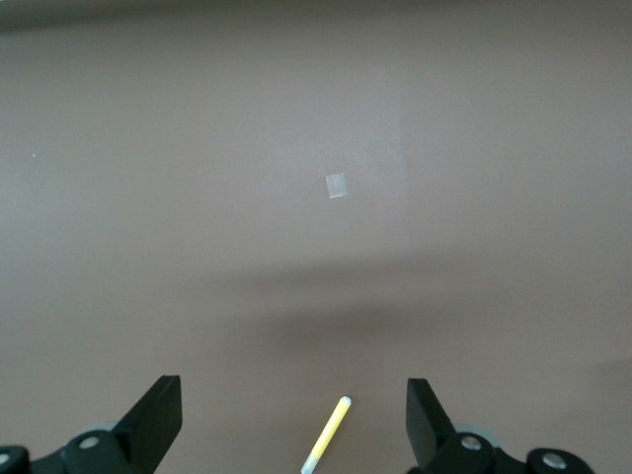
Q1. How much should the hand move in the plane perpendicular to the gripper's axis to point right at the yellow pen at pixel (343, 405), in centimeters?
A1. The end effector points straight at the yellow pen at pixel (343, 405) after shifting 4.3 centimeters right and 19.6 centimeters down.

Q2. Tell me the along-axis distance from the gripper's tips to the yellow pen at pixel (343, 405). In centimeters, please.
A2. Projected onto the approach axis, the distance from the fingertips to the yellow pen at pixel (343, 405) comes to 34.7 centimeters.

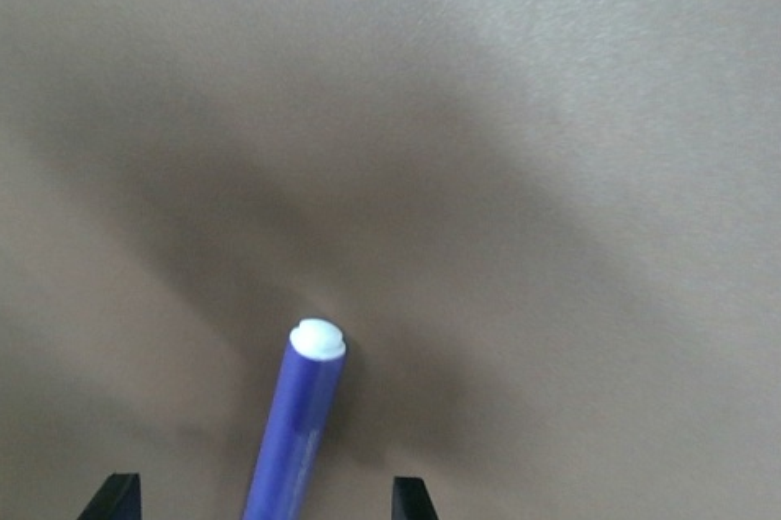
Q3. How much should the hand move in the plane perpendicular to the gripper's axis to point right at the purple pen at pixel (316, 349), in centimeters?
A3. The end effector points straight at the purple pen at pixel (316, 349) after shifting 1.3 centimeters right and 4.1 centimeters up.

